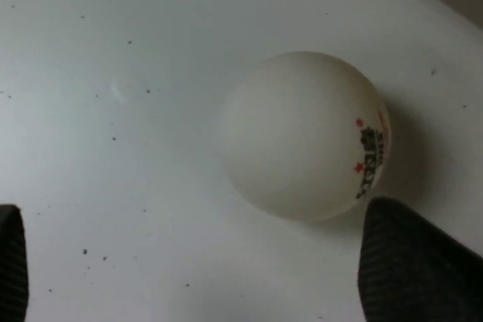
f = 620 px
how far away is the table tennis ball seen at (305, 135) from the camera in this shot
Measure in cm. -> 13.7 cm
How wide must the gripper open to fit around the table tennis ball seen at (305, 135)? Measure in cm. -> 4.0 cm
